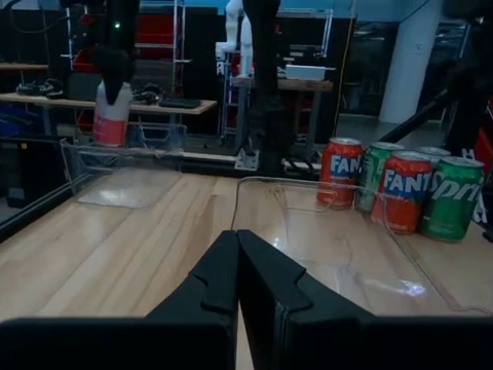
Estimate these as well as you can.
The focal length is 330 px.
<question>Please compute the straight-line distance between the red can at [407, 175] and the green can at [457, 183]. (Unit: cm) Round it.</question>
<answer>7</answer>
<question>Depth of the red can at [407, 175] from the viewer in cm? Round it.</question>
<answer>49</answer>
<question>What is the longest measurement of the green can at [457, 183] in cm? Round it.</question>
<answer>13</answer>
